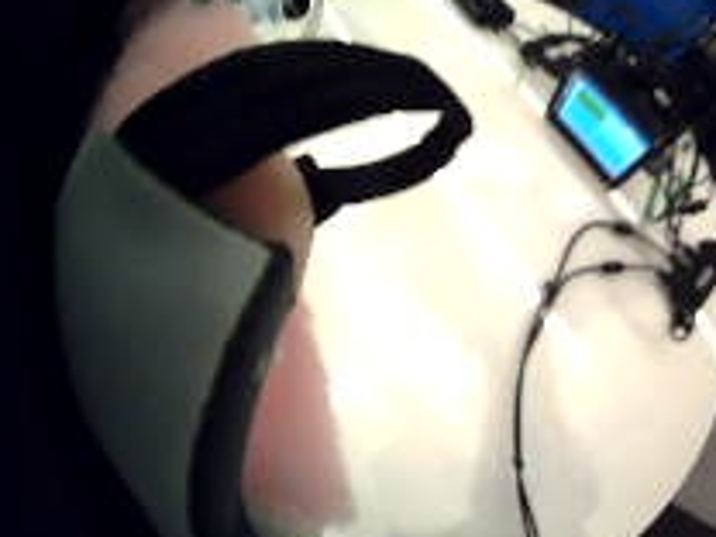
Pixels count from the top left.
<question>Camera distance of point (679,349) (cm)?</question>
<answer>The depth is 15.4cm.</answer>
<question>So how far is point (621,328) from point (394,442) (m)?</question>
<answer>Estimated: 0.246m.</answer>
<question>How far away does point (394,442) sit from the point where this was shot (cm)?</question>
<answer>I'd estimate 22.2cm.</answer>
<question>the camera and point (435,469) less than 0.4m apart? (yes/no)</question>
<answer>Yes.</answer>
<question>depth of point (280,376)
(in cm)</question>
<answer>Roughly 25.9cm from the viewpoint.</answer>
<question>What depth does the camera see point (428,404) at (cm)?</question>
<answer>Looks like 22.2cm.</answer>
